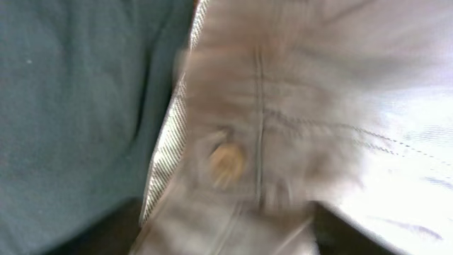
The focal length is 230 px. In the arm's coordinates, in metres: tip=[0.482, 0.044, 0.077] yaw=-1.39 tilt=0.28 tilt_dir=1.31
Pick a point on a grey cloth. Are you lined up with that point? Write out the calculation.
Grey cloth: at (88, 49)
Going straight down, the gripper lands at: (248, 154)
Offset right in the picture ≈ -0.116 m
Offset up in the picture ≈ 0.062 m
Picture right, in the arm's axes = (cos(yaw), sin(yaw)) = (cos(-1.39), sin(-1.39)) = (0.180, -0.984)
Picture up, in the arm's axes = (-sin(yaw), cos(yaw)) = (0.984, 0.180)
Move = offset right * picture right + offset up * picture up = -0.116 * (0.180, -0.984) + 0.062 * (0.984, 0.180) = (0.040, 0.125) m
Goal = tip + move = (0.482, 0.044) + (0.040, 0.125) = (0.522, 0.169) m
Distance to move = sqrt(0.040^2 + 0.125^2) = 0.131 m
Lined up (within 0.02 m)? 0.131 >= 0.02, so no
